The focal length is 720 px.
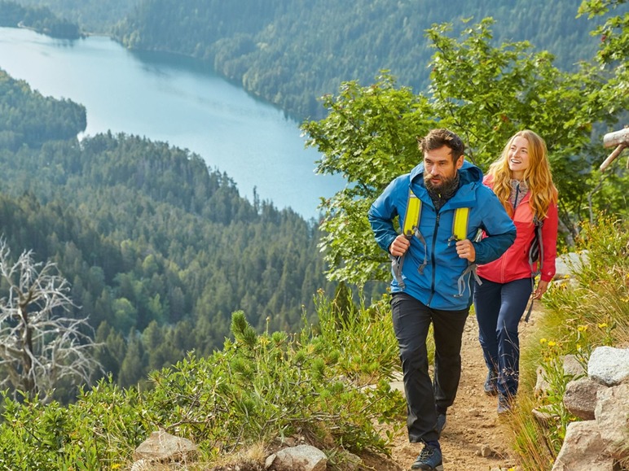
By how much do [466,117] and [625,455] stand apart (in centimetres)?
879

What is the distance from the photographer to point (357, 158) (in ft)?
35.0

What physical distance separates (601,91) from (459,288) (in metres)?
8.46

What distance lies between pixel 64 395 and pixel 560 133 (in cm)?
5492

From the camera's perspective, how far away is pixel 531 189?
4430mm

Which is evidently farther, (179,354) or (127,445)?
(179,354)

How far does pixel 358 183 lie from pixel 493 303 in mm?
6575

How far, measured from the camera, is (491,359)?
466 centimetres

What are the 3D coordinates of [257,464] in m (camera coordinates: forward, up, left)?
(3.18, -1.02, 0.25)

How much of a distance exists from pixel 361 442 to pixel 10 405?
2340 millimetres

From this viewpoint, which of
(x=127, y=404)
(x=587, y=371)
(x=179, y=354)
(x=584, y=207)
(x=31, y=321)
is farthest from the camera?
(x=179, y=354)

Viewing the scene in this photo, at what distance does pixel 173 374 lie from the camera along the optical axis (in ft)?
13.5

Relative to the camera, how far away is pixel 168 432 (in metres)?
3.63

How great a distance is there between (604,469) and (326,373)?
1628 millimetres

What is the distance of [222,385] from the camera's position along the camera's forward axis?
3.40m

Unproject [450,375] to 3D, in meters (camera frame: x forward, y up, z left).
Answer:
(4.10, -0.80, -0.78)

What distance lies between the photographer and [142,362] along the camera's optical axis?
74250mm

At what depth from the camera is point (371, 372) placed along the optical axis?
4.69 m

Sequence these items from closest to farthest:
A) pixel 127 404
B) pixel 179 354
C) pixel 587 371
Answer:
pixel 587 371 → pixel 127 404 → pixel 179 354

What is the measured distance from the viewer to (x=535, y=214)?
444 cm

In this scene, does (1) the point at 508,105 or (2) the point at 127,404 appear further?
(1) the point at 508,105

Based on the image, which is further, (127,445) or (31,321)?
(31,321)

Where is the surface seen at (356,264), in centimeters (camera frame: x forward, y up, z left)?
(1112, -46, -65)
